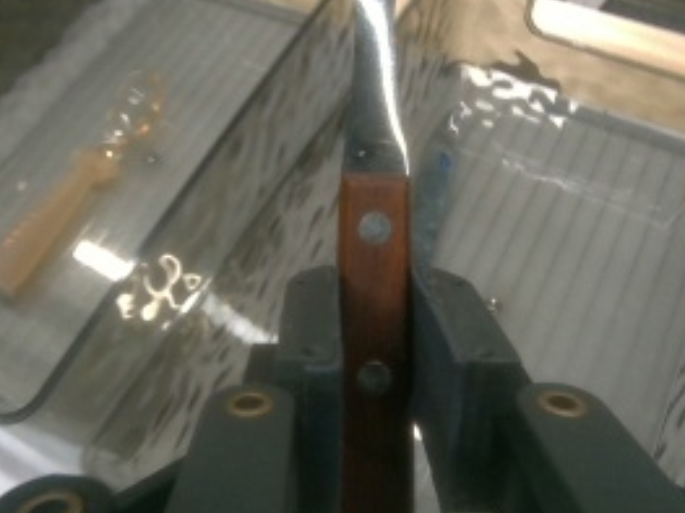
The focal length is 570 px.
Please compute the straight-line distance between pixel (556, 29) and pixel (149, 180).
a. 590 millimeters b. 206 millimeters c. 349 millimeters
b.
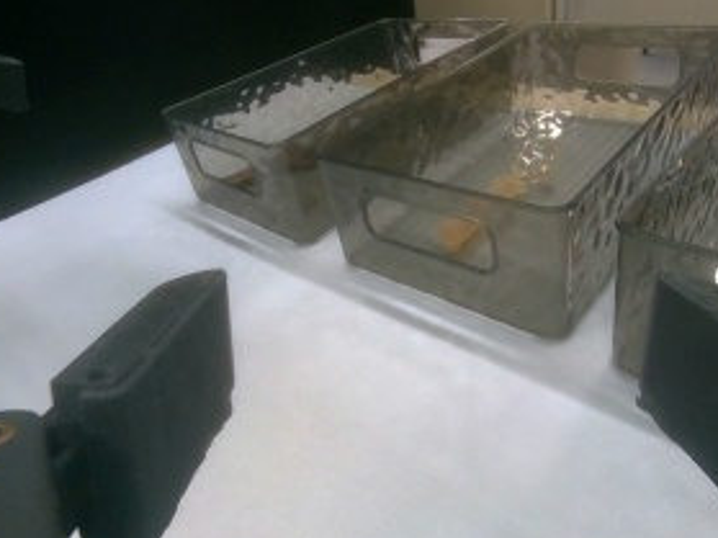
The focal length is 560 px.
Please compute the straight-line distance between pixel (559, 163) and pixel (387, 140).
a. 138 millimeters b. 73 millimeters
a.
